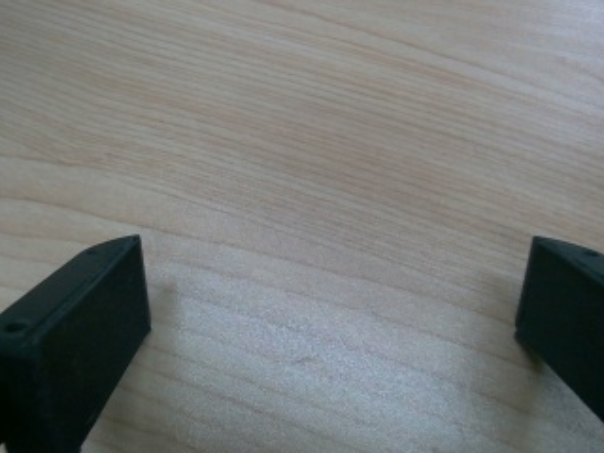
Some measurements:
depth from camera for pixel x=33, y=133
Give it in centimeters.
It's 12.9cm away.
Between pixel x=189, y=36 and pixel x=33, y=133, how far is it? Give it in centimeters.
Close to 6.3cm.
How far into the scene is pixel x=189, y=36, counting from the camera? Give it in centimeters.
Maybe 14.9cm.
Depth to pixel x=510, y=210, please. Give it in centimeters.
The camera is 11.7cm from pixel x=510, y=210.
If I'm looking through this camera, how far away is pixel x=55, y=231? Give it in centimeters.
The camera is 11.4cm from pixel x=55, y=231.
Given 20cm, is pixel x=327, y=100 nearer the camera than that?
Yes
